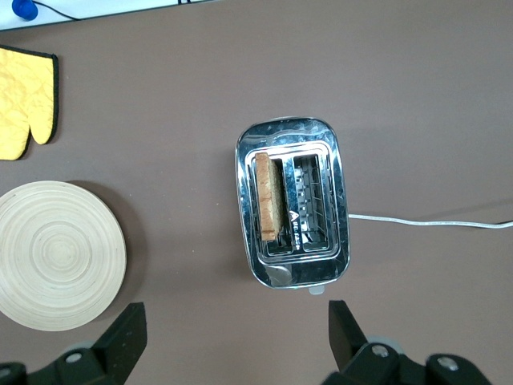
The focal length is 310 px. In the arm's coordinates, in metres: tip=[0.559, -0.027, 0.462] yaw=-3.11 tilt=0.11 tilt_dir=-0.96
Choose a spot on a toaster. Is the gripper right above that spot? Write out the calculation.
Toaster: at (307, 252)
Where the gripper would land: (260, 230)
Gap right in the picture ≈ 0.067 m
Gap up in the picture ≈ -0.033 m
Picture right, in the arm's axes = (cos(yaw), sin(yaw)) = (cos(-3.11), sin(-3.11)) = (-1.000, -0.032)
Picture up, in the arm's axes = (-sin(yaw), cos(yaw)) = (0.032, -1.000)
Move = gap right × picture right + gap up × picture up = 0.067 × (-1.000, -0.032) + (-0.033) × (0.032, -1.000) = (-0.068, 0.031) m
New position = tip + move = (0.559, -0.027) + (-0.068, 0.031) = (0.491, 0.004) m
Length of the move = √((-0.068)² + 0.031²) = 0.075 m
Lined up (within 0.02 m)? 0.075 ≥ 0.02, so no
